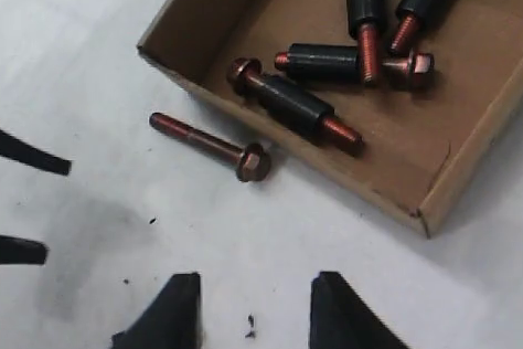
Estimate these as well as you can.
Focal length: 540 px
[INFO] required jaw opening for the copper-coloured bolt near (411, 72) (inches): 0.8
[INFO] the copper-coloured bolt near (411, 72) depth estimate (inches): 9.4
